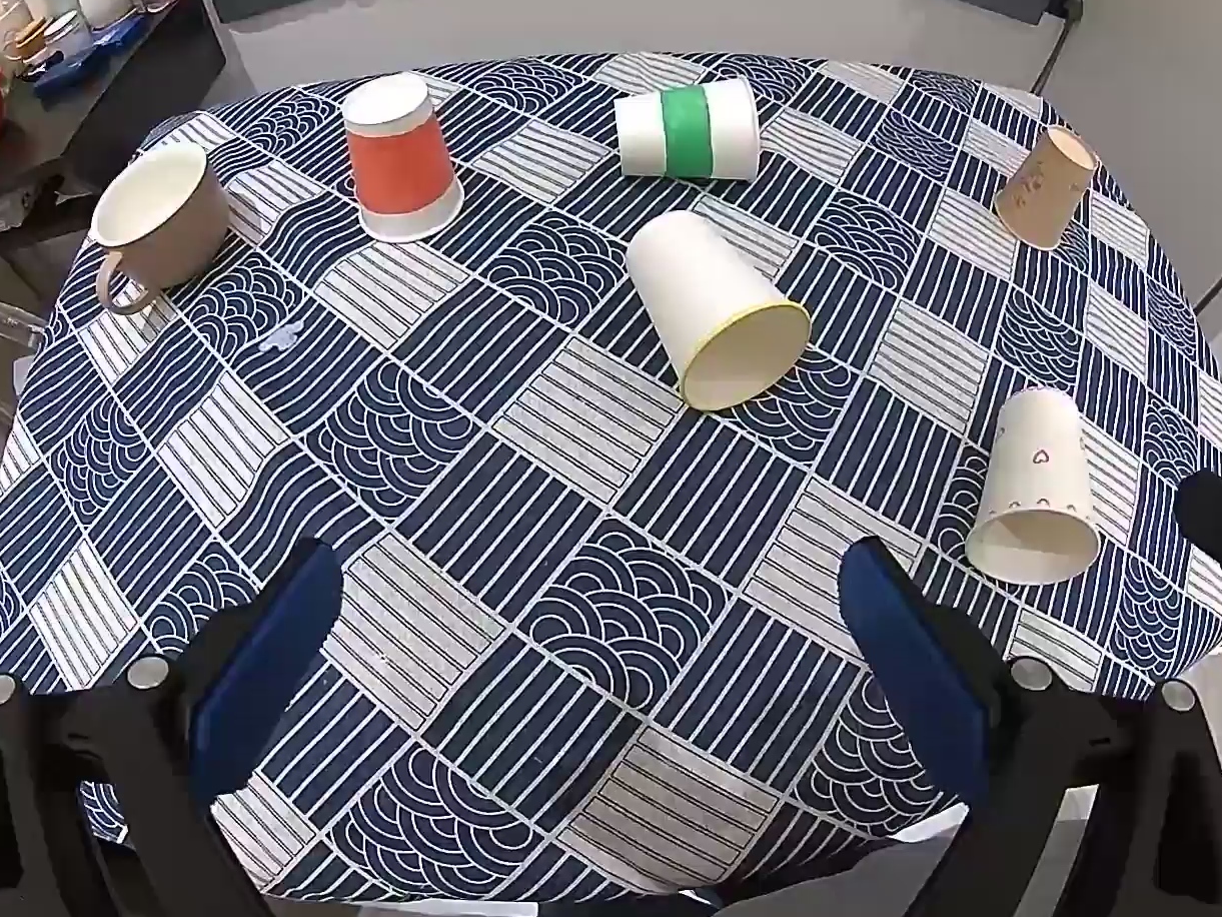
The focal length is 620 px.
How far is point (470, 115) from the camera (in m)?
0.465
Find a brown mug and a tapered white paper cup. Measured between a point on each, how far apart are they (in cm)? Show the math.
Brown mug: at (146, 208), depth ≈ 35.3 cm
Tapered white paper cup: at (730, 335), depth ≈ 28.9 cm
Offset in the image plane ≈ 40.0 cm
Depth offset = 35.3 − 28.9 = 6.4 cm
Distance = √(offset in the image plane² + depth offset²) = √(40.0² + 6.4²) = 40.5 cm
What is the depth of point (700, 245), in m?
0.309
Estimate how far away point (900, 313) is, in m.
0.363
